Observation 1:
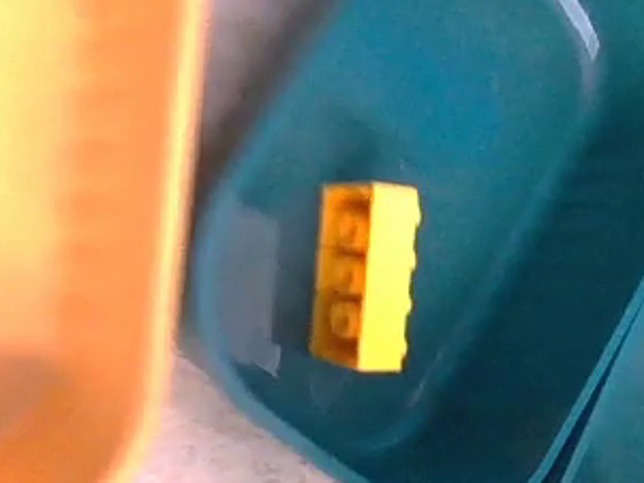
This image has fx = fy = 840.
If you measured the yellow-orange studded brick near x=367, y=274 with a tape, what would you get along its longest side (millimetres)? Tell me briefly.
Roughly 65mm at its longest.
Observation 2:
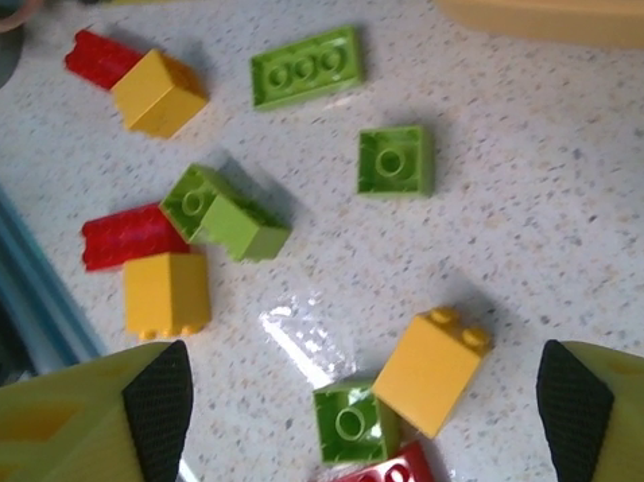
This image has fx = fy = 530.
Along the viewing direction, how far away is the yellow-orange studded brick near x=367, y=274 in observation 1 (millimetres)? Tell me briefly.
Looks like 287mm.
